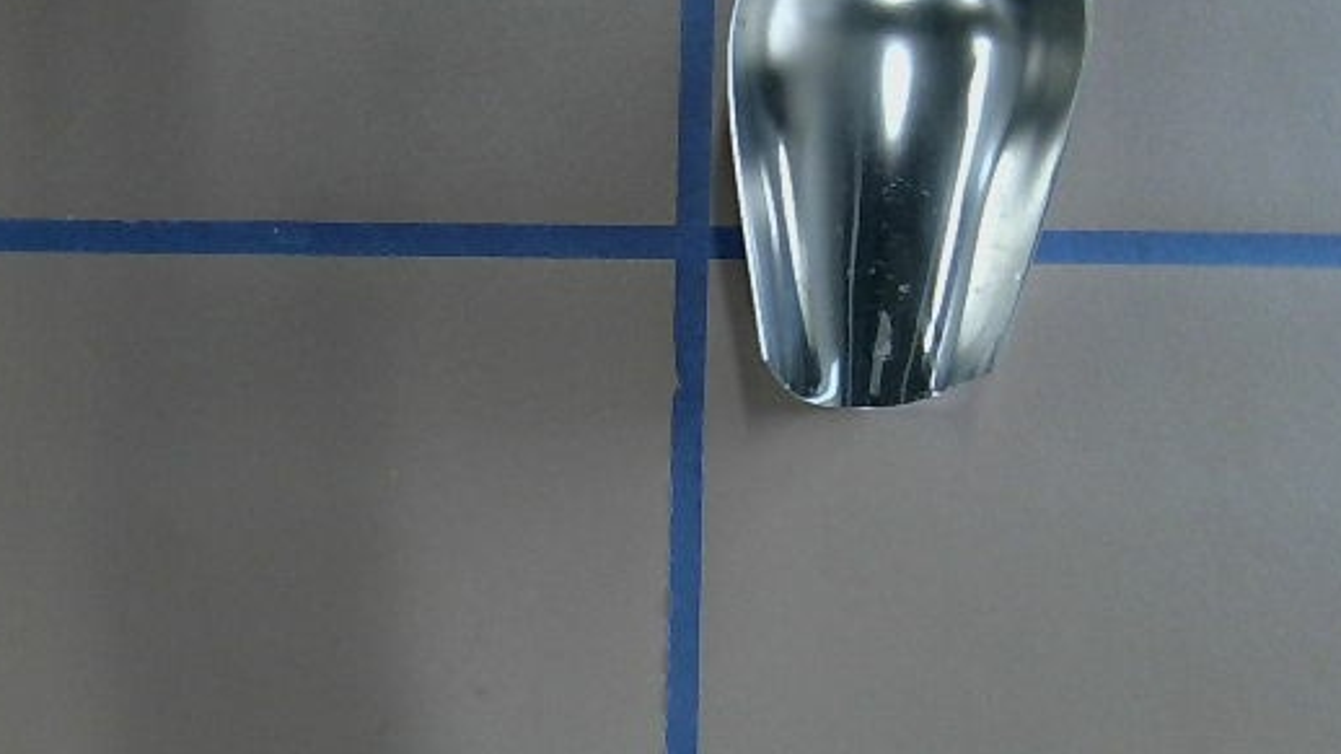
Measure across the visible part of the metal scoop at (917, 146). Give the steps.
Physical size: about 9.2 cm
Edges: (733, 146), (1062, 146)
Apparent size = 1062 - 733 = 329 px
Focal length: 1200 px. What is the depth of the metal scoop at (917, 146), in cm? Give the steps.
Distance = focal length * physical size / apparent size = 1200 * 9.2 / 329 = 33.6 cm
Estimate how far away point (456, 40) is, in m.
0.360
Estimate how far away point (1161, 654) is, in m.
0.370
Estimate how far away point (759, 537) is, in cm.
36.8
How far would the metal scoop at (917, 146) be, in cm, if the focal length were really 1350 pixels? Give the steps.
Distance = focal length * physical size / apparent size = 1350 * 9.2 / 329 = 37.8 cm
